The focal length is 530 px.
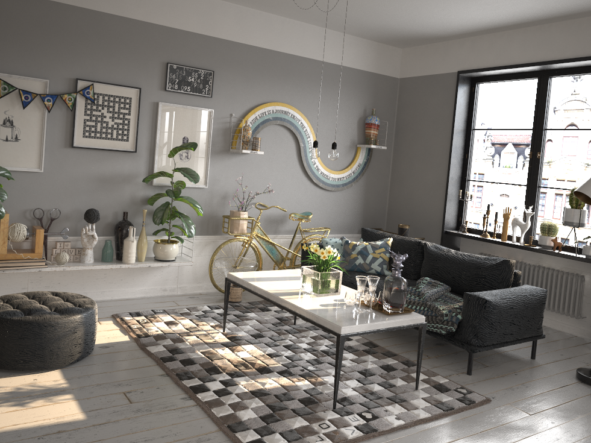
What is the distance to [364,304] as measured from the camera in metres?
3.63

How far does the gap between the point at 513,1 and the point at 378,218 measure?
3117mm

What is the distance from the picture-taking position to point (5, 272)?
426 centimetres

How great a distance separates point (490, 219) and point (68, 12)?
4053 cm

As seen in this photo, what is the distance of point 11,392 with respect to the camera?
3.08 meters

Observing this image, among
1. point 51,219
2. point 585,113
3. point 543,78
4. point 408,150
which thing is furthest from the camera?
point 585,113

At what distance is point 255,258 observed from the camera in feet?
18.7

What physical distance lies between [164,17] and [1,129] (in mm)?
1781

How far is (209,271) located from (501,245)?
9.92 feet

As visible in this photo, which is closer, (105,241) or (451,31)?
(105,241)

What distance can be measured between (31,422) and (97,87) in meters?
2.97

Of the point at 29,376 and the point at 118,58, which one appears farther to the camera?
the point at 118,58

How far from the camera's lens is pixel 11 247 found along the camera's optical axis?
4526 millimetres

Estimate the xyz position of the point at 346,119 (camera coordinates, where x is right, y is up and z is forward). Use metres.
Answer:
(0.61, 1.23, 6.38)

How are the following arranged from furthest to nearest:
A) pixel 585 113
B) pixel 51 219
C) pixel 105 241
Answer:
1. pixel 585 113
2. pixel 105 241
3. pixel 51 219

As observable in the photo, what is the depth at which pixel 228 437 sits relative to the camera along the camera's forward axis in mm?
2800

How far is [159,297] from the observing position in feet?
17.3

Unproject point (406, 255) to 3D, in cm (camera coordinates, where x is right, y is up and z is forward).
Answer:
(74, -23, 355)

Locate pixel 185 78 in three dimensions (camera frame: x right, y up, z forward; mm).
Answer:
(-1077, 1401, 5146)

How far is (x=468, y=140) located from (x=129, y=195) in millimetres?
3814

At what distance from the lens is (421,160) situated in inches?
255

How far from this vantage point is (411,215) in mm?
6615

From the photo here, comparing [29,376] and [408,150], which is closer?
[29,376]
